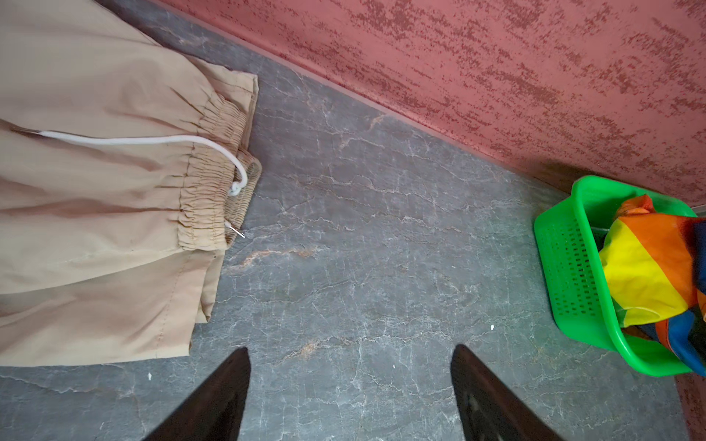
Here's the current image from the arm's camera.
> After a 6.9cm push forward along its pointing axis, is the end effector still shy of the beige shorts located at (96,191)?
yes
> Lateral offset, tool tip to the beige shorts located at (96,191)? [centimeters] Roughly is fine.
left 22
